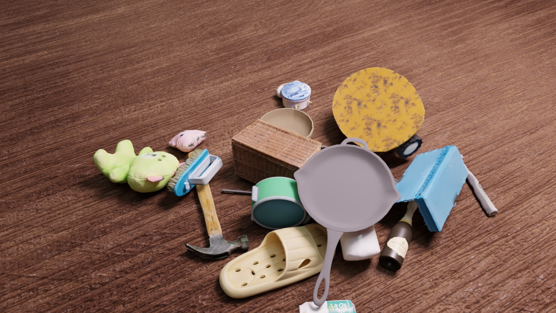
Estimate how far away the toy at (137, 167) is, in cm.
99.1
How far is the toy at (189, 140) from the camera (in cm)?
108.6
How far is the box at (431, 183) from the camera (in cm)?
91.7
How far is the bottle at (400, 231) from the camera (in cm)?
86.0
